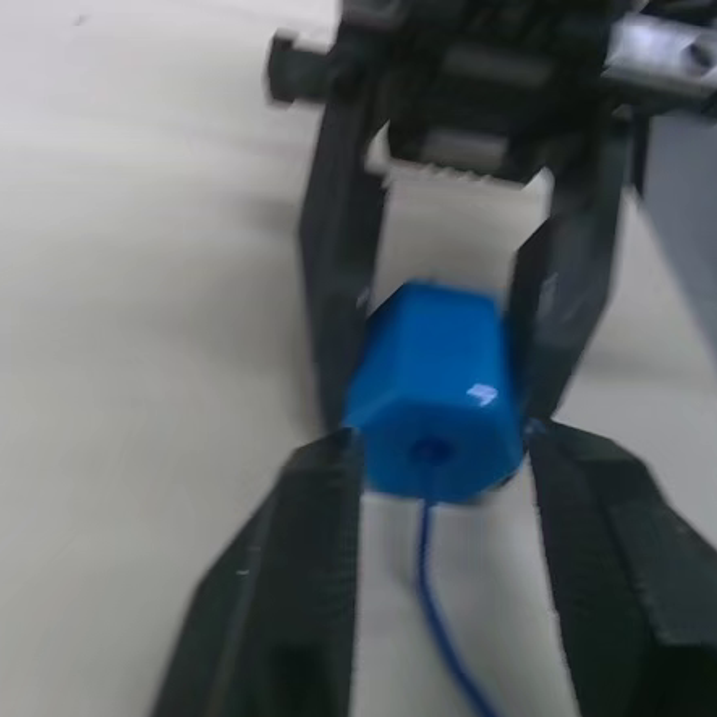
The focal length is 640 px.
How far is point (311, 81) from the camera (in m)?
0.133
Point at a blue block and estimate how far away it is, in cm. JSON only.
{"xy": [431, 405], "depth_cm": 10.5}
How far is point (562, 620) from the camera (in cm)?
8.1
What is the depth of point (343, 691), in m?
0.065
